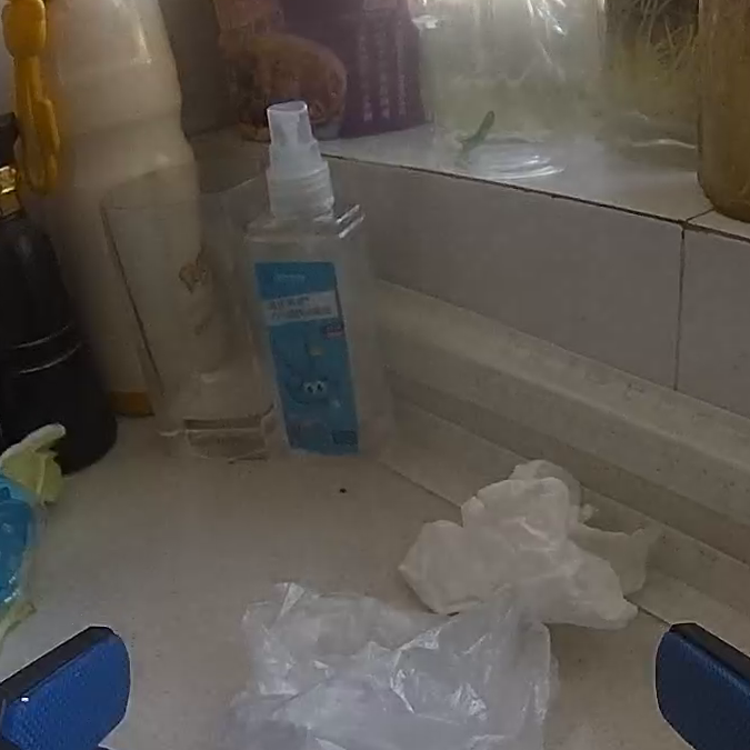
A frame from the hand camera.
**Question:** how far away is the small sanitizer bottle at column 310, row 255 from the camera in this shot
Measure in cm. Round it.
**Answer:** 27 centimetres

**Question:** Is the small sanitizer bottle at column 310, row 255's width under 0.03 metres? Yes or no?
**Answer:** no

